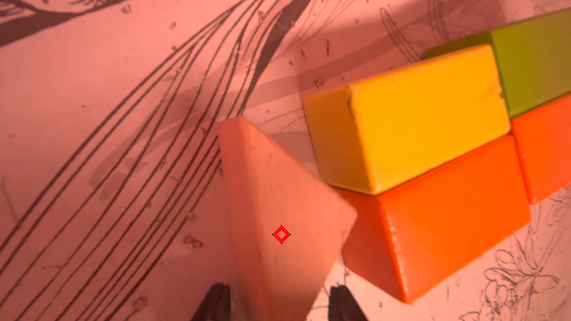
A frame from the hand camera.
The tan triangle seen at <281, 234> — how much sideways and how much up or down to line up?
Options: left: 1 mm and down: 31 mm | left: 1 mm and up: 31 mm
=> left: 1 mm and up: 31 mm
